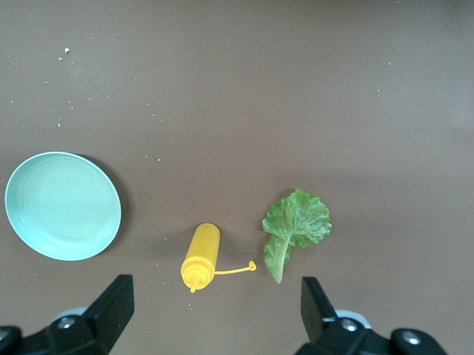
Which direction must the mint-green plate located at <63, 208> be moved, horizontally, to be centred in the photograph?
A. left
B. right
B. right
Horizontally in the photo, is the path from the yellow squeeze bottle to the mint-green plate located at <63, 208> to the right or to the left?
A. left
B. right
A. left
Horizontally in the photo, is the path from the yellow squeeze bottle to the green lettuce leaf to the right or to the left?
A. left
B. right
B. right
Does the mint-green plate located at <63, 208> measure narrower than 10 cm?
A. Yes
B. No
B. No
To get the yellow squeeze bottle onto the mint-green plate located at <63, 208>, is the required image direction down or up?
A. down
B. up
B. up
